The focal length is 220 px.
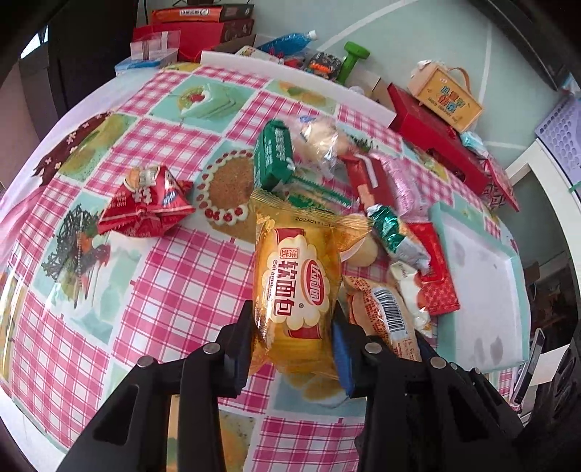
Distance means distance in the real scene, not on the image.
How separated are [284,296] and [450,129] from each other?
62.0cm

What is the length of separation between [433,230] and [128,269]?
12.32 inches

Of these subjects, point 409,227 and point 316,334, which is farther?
point 409,227

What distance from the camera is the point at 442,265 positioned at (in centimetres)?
20.1

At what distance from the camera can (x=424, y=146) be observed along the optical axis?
0.402m

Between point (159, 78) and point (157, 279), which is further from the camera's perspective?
point (159, 78)

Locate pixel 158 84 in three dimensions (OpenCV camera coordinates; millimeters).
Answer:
(-200, -252, 226)

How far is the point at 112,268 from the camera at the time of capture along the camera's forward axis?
13.7 centimetres

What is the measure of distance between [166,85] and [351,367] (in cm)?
38.9

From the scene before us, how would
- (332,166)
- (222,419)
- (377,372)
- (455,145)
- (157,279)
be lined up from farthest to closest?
(455,145), (332,166), (157,279), (222,419), (377,372)

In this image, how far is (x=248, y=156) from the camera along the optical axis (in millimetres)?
220

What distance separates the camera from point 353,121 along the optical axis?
29.9 centimetres

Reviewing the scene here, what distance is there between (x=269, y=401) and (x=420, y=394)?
110 millimetres

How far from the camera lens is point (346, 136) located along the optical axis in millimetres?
223

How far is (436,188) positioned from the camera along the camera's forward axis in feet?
1.003

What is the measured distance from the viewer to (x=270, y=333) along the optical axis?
0.093m

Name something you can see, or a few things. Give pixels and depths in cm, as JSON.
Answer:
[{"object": "yellow bread packet", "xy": [296, 286], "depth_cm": 9.5}, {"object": "bench", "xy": [163, 283], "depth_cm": 14.5}]

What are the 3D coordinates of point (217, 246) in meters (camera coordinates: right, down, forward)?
(-0.057, -0.002, 0.170)
